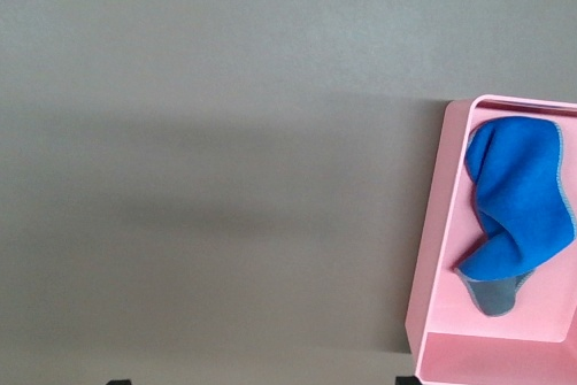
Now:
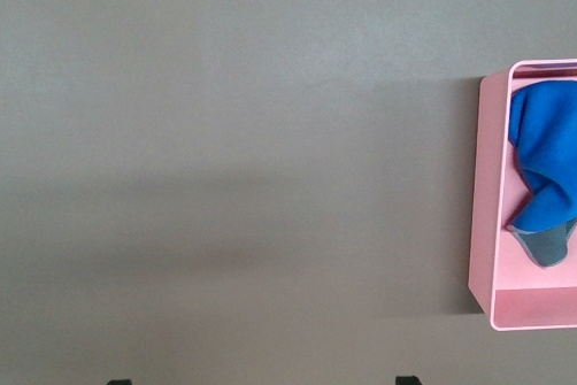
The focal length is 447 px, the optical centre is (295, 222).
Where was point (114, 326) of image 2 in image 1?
[16, 317]
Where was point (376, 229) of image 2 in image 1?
[312, 251]
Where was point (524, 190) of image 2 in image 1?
[478, 232]
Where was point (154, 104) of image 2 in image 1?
[76, 79]
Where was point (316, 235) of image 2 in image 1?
[245, 248]
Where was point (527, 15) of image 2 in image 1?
[508, 39]
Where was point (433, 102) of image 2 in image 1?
[391, 122]
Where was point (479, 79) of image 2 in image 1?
[445, 104]
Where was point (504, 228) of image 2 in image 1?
[449, 269]
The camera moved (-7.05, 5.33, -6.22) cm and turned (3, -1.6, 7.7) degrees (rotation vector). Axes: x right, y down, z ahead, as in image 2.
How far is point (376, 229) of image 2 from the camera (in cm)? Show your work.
Match in image 1: (312, 251)
Lens distortion: small
Corrected for the turn = (312, 251) rotated by (-3, 1.6, -7.7) degrees = (330, 271)
Disparity in x = 330 − 376 = -46 px
Pixels from centre = 330 − 295 = 35 px
Depth = (focal length × move right − pixels from centre × move ahead) / disparity = (447 × (-7.05) − 35 × (-6.22)) / (-46) = (-3151.35 − (-217.7)) / (-46) = -2933.65 / (-46) = 63.8 cm
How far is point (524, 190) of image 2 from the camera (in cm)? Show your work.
Match in image 1: (478, 232)
Lens distortion: small
Corrected for the turn = (478, 232) rotated by (-3, 1.6, -7.7) degrees = (494, 230)
Disparity in y = 230 − 190 = 40 px
Pixels from centre = 230 − 222 = 8 px
Depth = (focal length × move down − pixels from centre × move ahead) / disparity = (447 × 5.33 − 8 × (-6.22)) / 40 = (2382.51 − (-49.76)) / 40 = 2432.27 / 40 = 60.8 cm
